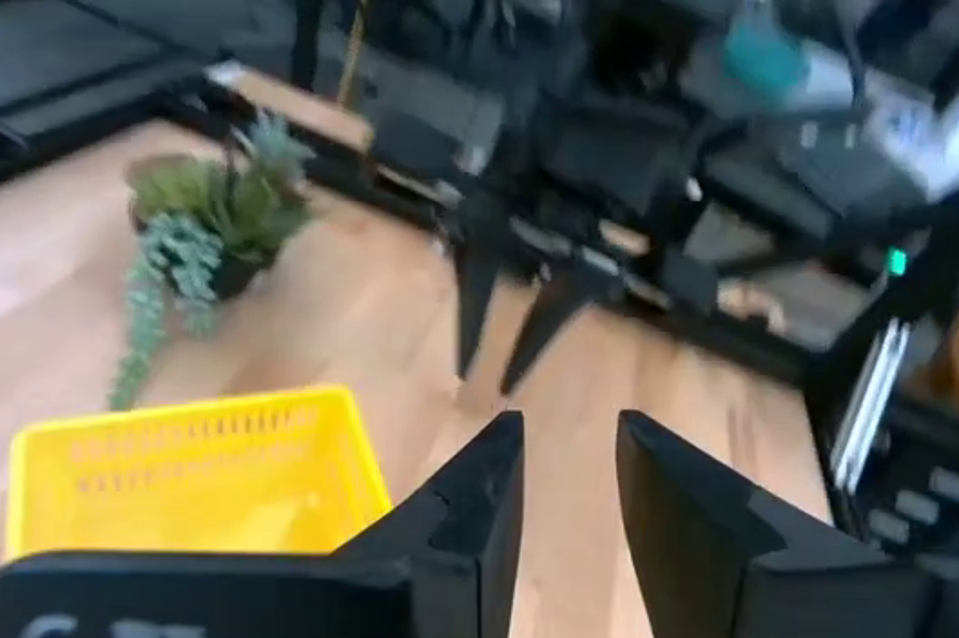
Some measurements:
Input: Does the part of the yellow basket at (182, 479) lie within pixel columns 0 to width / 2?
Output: Yes
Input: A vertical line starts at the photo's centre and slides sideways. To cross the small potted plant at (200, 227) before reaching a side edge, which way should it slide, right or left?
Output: Left
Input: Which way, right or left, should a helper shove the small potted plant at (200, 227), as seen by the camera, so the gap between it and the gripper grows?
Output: Left
